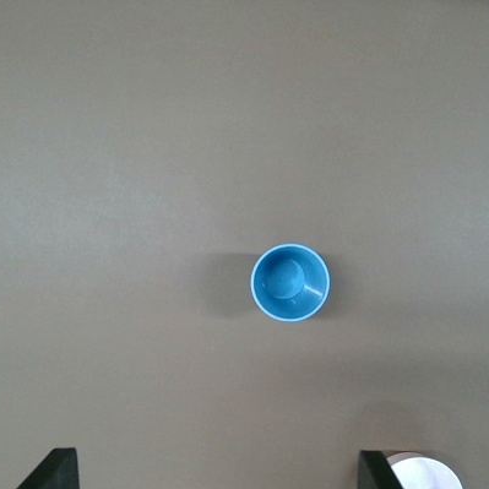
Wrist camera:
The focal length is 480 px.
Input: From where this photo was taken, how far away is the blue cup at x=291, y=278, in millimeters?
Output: 603
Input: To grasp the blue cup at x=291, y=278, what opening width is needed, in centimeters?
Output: 9
